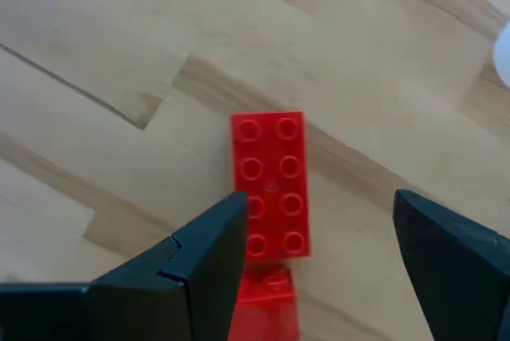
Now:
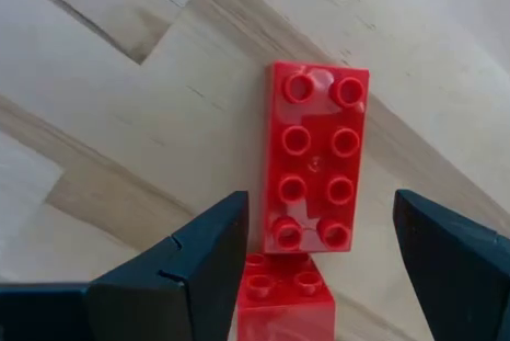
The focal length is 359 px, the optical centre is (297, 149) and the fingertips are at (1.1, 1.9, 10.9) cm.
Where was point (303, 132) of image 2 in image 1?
[256, 162]
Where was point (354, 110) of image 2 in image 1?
[293, 141]
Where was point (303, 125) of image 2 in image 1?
[255, 157]
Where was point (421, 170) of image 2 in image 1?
[373, 184]
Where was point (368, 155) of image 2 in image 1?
[319, 176]
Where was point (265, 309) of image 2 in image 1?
[240, 304]
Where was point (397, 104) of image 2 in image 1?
[342, 134]
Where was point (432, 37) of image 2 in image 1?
[363, 79]
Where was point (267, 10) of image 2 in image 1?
[231, 79]
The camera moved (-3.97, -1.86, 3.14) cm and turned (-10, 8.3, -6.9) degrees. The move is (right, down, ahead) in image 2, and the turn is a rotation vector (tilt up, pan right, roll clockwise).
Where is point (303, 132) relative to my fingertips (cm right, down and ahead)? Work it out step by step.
Match in image 1: (256, 162)
Lens distortion: small
Corrected for the turn = (256, 162) rotated by (10, -8.3, 6.9) degrees = (204, 90)
Shift in x = 204 - 303 = -99 px
Pixels from centre = 204 - 297 = -93 px
Depth = (focal length * move right - pixels from centre * move ahead) / shift = (359 * (-3.97) - (-93) * 3.14) / (-99) = (-1425.23 - (-292.02)) / (-99) = -1133.21 / (-99) = 11.4 cm
Right of the camera = (x - centre x) * depth / focal length = (303 - 297) * 11.4 / 359 = 0.2 cm
Down from the camera = (y - centre y) * depth / focal length = (132 - 149) * 11.4 / 359 = -0.5 cm
Offset = (right, down, depth) - fingertips = (0.2, -0.5, 11.4) - (1.1, 1.9, 10.9) = (-0.9, -2.4, 0.5) cm
Between the fingers? no
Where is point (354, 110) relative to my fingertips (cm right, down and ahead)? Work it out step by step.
Match in image 1: (293, 141)
Lens distortion: small
Corrected for the turn = (293, 141) rotated by (10, -8.3, 6.9) degrees = (245, 73)
Shift in x = 245 - 354 = -109 px
Pixels from centre = 245 - 297 = -52 px
Depth = (focal length * move right - pixels from centre * move ahead) / shift = (359 * (-3.97) - (-52) * 3.14) / (-109) = (-1425.23 - (-163.28)) / (-109) = -1261.95 / (-109) = 11.6 cm
Right of the camera = (x - centre x) * depth / focal length = (354 - 297) * 11.6 / 359 = 1.8 cm
Down from the camera = (y - centre y) * depth / focal length = (110 - 149) * 11.6 / 359 = -1.3 cm
Offset = (right, down, depth) - fingertips = (1.8, -1.3, 11.6) - (1.1, 1.9, 10.9) = (0.7, -3.2, 0.7) cm
Between the fingers? no
